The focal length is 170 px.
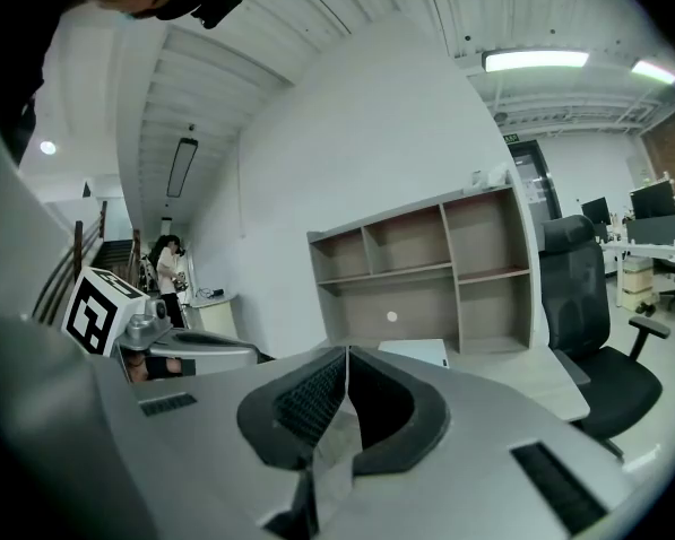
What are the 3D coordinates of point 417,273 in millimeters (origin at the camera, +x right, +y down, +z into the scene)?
(348, 19, 702)

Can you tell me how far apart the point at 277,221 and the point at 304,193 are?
33.4 cm

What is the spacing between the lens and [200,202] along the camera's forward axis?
8.478 ft

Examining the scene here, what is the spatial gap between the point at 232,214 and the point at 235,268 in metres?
0.609

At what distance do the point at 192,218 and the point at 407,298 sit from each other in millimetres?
4402

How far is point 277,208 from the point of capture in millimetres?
1219

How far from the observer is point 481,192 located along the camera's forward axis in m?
0.423

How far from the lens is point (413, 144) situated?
626mm

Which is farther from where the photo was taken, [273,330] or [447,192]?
[273,330]

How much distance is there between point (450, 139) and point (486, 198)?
31.0 cm

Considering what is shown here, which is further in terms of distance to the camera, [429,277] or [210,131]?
[210,131]

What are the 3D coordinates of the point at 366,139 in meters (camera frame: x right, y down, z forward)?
(0.147, -0.677, 0.749)

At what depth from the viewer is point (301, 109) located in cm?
98.8

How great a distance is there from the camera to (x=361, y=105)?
731mm

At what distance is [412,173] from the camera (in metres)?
0.655

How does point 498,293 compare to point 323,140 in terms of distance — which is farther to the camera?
point 323,140

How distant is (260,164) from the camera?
132.5cm
